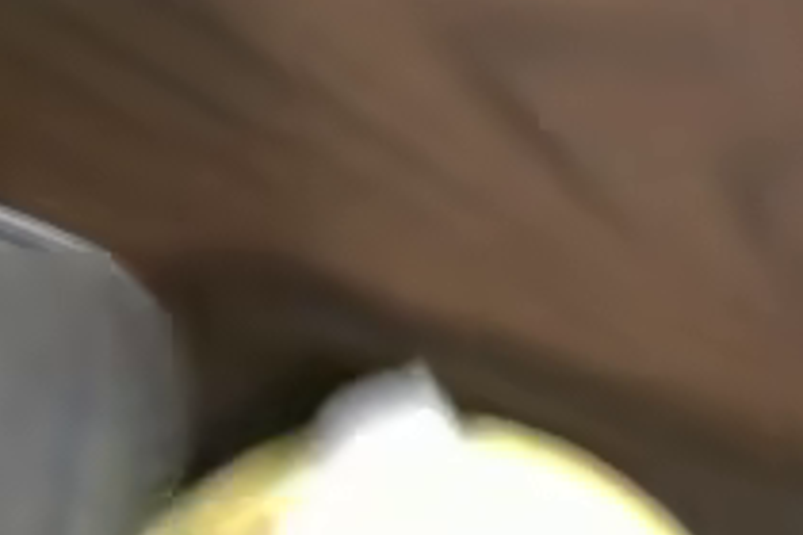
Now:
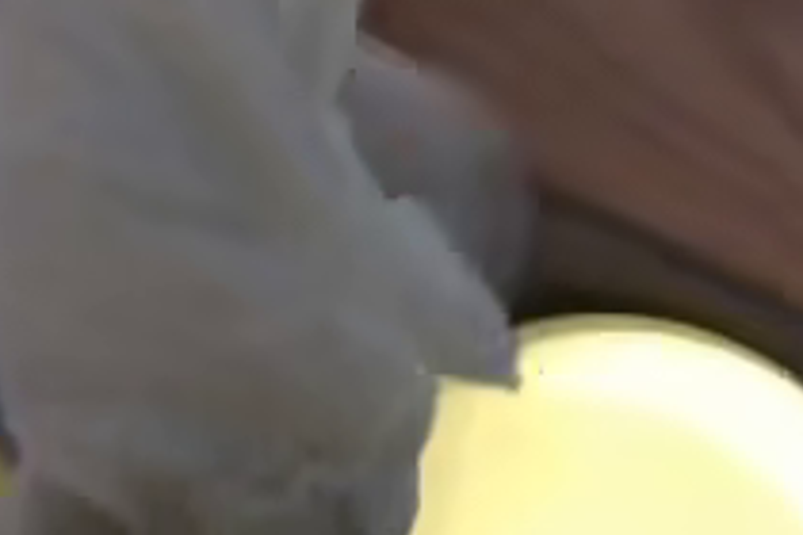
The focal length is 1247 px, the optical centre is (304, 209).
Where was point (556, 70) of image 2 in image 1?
[292, 148]
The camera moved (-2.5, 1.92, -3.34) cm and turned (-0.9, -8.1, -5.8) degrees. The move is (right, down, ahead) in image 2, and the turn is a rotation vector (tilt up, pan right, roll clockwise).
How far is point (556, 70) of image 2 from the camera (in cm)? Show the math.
Same point in image 1: (292, 148)
Lens distortion: small
Without the rotation = (292, 148) rotated by (0.9, 8.1, 5.8) degrees = (476, 136)
Parallax in x = 476 - 556 = -80 px
Pixels from centre = 476 - 304 = 172 px
Depth = (focal length * move right - pixels from centre * move ahead) / parallax = (1247 * (-2.5) - 172 * (-3.34)) / (-80) = (-3117.5 - (-574.48)) / (-80) = -2543.02 / (-80) = 31.8 cm
